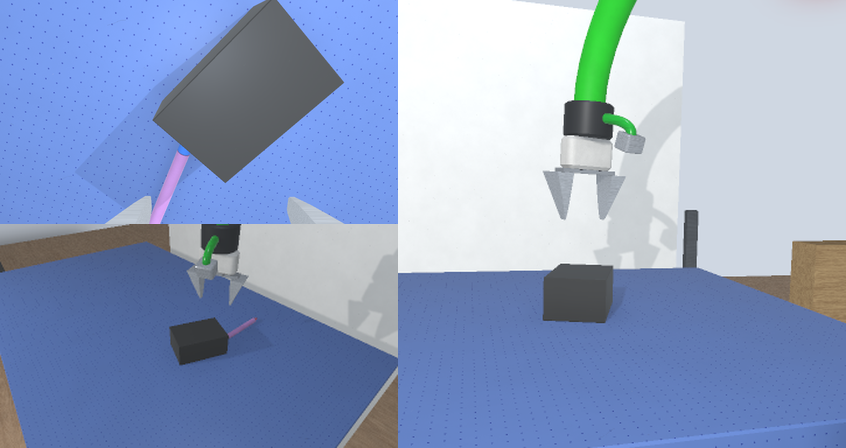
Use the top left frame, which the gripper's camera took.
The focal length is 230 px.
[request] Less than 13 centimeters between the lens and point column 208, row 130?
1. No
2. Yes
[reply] 1
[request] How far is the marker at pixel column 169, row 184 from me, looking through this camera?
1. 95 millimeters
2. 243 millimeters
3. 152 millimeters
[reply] 2
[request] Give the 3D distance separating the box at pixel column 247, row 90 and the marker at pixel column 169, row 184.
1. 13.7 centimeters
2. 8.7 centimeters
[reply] 1
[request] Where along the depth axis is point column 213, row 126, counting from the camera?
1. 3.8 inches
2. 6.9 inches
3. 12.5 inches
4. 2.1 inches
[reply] 2
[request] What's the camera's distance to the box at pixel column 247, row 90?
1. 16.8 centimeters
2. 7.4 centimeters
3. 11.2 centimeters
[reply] 1
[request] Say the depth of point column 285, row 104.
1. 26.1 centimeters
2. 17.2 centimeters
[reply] 2
